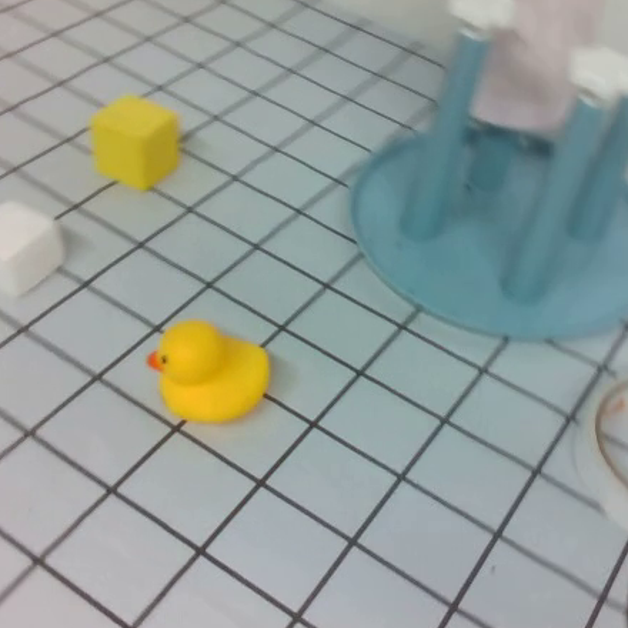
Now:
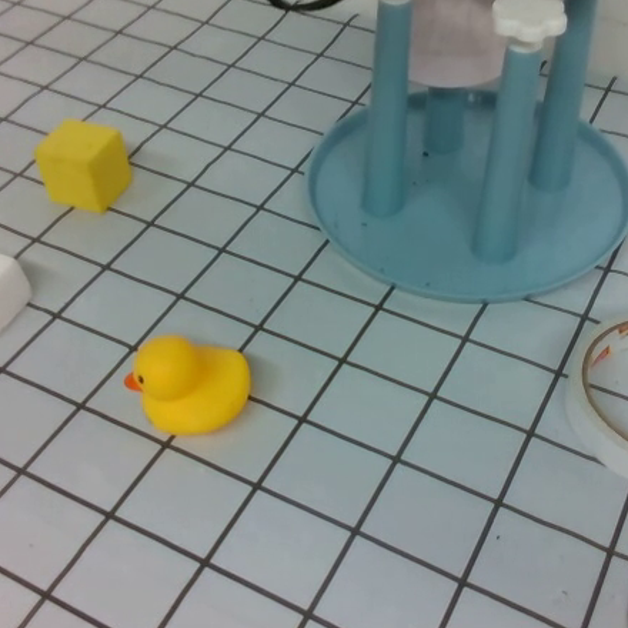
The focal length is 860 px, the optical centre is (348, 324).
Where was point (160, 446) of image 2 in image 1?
[170, 429]
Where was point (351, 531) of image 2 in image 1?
[349, 541]
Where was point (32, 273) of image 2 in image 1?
[67, 238]
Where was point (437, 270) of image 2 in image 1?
[465, 300]
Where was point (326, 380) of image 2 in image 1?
[341, 389]
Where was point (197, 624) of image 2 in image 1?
[186, 610]
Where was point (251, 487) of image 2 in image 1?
[255, 483]
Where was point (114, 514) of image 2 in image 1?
[116, 490]
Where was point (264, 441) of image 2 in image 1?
[274, 440]
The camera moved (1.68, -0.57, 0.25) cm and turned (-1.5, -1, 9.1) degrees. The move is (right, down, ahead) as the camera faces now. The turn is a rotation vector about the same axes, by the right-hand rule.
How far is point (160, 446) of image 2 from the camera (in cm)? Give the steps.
In image 1: (170, 429)
Lens distortion: small
Corrected for the turn = (170, 429) rotated by (1.5, 1, -9.1) degrees = (203, 431)
Shift in x = 203 - 160 = 43 px
Pixels from centre = 203 - 348 = -145 px
Depth = (focal length · move right - pixels from centre · move ahead) / shift = (860 · 1.68 - (-145) · 0.25) / 43 = (1444.8 - (-36.25)) / 43 = 1481.05 / 43 = 34.4 cm
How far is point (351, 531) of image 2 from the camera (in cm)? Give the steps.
In image 1: (349, 541)
Lens distortion: small
Corrected for the turn = (349, 541) rotated by (1.5, 1, -9.1) degrees = (396, 513)
Shift in x = 396 - 351 = 45 px
Pixels from centre = 396 - 348 = 48 px
Depth = (focal length · move right - pixels from centre · move ahead) / shift = (860 · 1.68 - 48 · 0.25) / 45 = (1444.8 - 12) / 45 = 1432.8 / 45 = 31.8 cm
